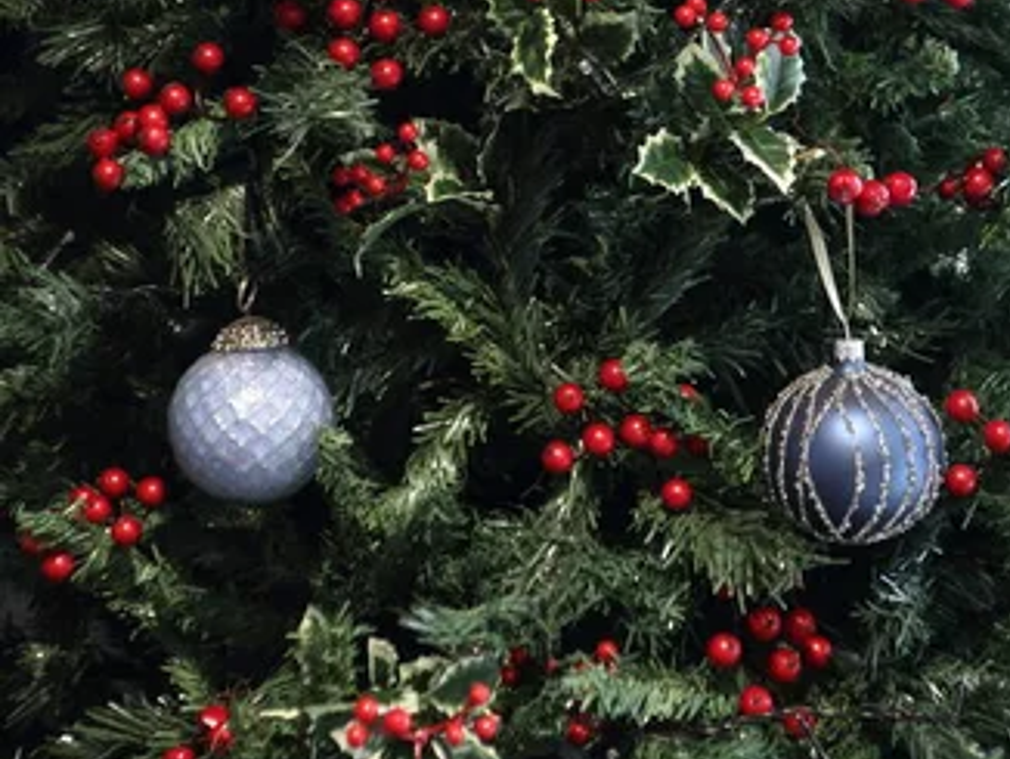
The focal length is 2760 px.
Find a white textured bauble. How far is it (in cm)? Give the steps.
Position in the image: (249, 416)
Opposite edges: (237, 500), (264, 320)
Size in the image = √((264 − 237)² + (500 − 320)²) = 182 px
True size ≈ 8.2 cm
Depth = focal length × true size ÷ size in the image = 2760 × 8.2 ÷ 182 = 124.4 cm
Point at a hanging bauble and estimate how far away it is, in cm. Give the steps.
Position in the image: (853, 450)
Opposite edges: (834, 348), (881, 537)
Size in the image = √((881 − 834)² + (537 − 348)²) = 195 px
True size ≈ 8.3 cm
Depth = focal length × true size ÷ size in the image = 2760 × 8.3 ÷ 195 = 117.5 cm
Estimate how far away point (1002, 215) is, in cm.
127.3
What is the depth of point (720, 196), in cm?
122.0
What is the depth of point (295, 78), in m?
1.261
